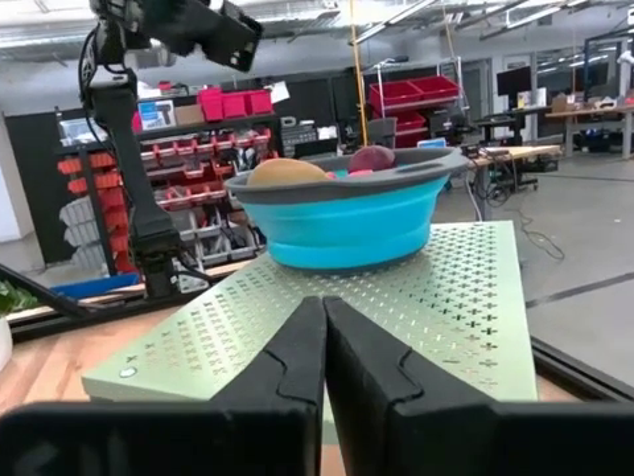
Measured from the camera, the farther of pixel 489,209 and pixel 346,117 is pixel 346,117.
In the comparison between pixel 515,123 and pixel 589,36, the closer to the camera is pixel 515,123.
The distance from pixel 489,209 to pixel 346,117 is 2.35m.
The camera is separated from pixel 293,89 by 4.89m.
